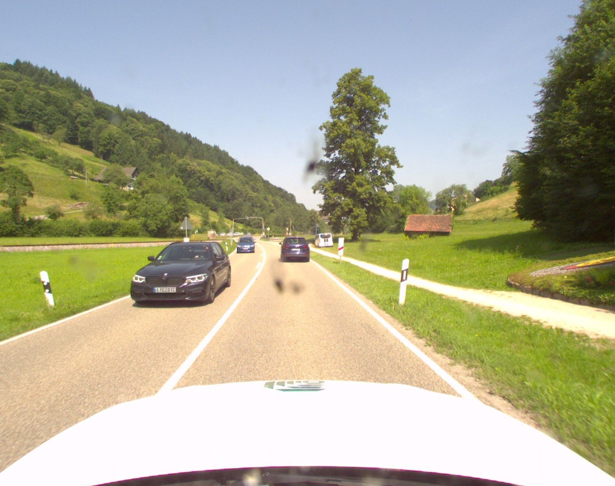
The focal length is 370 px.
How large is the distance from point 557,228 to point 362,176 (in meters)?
39.0

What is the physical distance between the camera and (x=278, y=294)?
33.9 ft

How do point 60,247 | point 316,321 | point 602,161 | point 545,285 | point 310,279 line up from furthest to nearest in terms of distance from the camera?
point 60,247, point 602,161, point 310,279, point 545,285, point 316,321

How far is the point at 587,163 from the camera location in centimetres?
1679

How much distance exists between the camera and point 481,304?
8.70 metres

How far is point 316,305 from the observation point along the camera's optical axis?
28.4 ft

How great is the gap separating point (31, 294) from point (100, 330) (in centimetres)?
1002

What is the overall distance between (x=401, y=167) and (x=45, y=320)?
59.1 metres

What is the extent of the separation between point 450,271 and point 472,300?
8.41 metres

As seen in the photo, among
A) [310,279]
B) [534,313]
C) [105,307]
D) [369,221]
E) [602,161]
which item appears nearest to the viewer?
[534,313]

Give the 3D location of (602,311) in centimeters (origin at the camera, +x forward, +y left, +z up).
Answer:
(775, -583, -133)

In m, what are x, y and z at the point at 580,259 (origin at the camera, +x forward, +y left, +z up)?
(13.38, -9.33, -0.56)

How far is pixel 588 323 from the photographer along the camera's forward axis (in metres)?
6.46

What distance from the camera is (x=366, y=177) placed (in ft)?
197

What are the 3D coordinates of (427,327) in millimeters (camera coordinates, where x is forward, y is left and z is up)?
(5970, -1852, -1303)

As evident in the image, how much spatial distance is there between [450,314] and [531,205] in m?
22.2

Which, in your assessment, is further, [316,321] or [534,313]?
[534,313]

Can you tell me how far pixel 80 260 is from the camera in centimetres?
3040

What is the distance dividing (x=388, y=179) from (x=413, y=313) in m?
57.6

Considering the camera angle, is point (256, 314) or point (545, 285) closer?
point (256, 314)

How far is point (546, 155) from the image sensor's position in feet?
66.3

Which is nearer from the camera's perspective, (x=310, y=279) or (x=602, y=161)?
(x=310, y=279)

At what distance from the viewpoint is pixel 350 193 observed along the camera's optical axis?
201 feet
